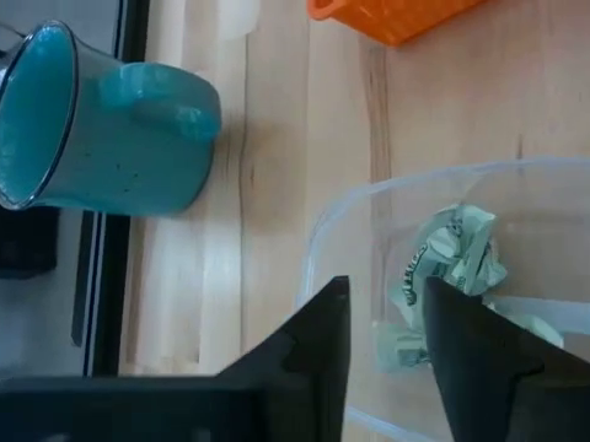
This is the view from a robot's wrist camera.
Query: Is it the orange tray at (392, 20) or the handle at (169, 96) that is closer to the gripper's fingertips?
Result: orange tray
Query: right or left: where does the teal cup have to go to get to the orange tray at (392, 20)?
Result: right
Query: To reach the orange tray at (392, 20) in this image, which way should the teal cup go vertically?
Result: up
